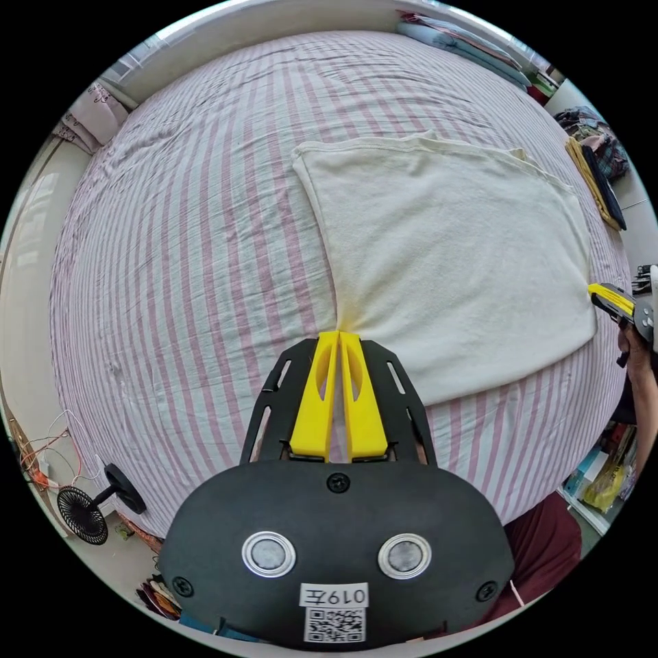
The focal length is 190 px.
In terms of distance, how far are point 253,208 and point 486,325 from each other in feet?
0.87

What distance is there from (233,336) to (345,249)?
5.23 inches

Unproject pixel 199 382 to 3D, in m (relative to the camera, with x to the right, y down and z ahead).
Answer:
(-0.145, 0.055, 0.179)

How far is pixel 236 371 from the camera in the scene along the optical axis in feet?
0.58

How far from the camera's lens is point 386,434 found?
65mm

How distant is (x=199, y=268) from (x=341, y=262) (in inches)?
5.99

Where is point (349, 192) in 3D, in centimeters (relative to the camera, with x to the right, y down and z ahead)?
(1.6, -12.7, 14.9)

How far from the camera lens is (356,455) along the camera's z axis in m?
0.06

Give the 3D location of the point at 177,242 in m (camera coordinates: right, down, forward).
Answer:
(-0.185, -0.108, 0.171)

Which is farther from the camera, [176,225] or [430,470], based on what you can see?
[176,225]

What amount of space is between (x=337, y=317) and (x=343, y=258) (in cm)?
5.2

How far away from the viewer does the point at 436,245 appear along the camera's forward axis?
15.1 centimetres

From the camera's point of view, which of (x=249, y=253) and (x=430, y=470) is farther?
(x=249, y=253)

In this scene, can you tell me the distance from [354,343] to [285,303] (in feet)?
0.29

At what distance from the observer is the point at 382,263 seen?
0.15 m

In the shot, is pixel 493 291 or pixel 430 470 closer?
pixel 430 470

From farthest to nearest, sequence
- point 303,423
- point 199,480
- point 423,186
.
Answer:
1. point 199,480
2. point 423,186
3. point 303,423

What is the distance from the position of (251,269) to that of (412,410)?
0.575ft

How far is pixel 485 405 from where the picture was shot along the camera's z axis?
6.19 inches

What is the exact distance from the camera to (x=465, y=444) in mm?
163

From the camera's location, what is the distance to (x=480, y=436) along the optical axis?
0.528ft

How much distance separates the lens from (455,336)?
5.96 inches

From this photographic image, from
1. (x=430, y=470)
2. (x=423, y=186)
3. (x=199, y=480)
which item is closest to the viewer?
(x=430, y=470)
